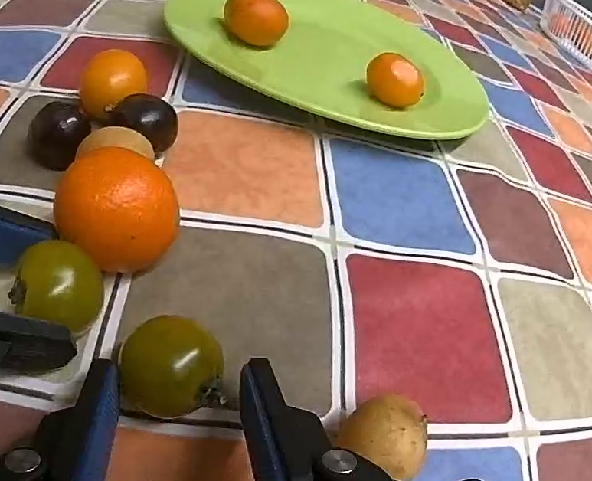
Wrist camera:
Of the point at 256,329 and the point at 275,477, which lies nearer to the camera? Answer in JSON. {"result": "point at 275,477"}
Of the point at 371,22 and the point at 61,298, which lies nearer to the camera? Answer in JSON. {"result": "point at 61,298"}
Of the point at 447,257 and the point at 426,162, which lies nearer to the camera? Answer in JSON. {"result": "point at 447,257"}
Looking at this photo, what's the depth of the point at 515,247, in cm? Answer in JSON. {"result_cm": 22.2}
